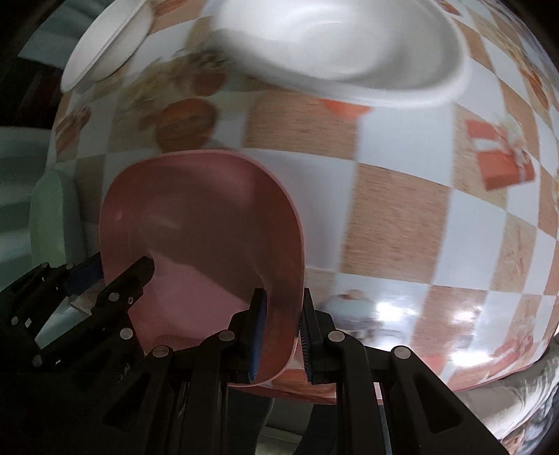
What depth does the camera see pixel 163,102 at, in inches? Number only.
5.2
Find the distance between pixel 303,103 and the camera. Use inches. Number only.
4.7
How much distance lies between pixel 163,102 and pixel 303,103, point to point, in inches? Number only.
4.5
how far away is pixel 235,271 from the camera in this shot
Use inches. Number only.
5.5
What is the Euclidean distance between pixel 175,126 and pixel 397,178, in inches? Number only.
6.4
